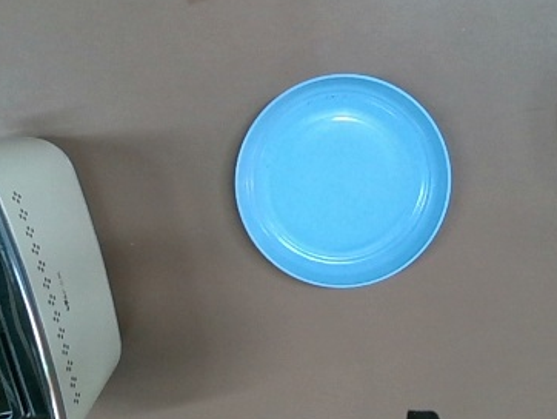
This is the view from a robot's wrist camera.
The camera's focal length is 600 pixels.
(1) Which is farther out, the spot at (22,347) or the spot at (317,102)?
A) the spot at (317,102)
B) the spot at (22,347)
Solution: A)
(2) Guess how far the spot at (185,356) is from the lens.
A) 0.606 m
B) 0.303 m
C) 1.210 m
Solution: A)
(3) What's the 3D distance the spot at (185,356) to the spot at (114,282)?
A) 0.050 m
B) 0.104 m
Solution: B)
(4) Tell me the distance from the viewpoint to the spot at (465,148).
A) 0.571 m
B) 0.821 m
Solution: A)
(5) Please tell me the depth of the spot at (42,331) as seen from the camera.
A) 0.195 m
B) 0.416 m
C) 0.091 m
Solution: B)
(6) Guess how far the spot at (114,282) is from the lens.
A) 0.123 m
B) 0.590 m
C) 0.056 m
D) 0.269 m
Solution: B)
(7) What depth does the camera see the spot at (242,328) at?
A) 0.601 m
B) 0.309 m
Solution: A)
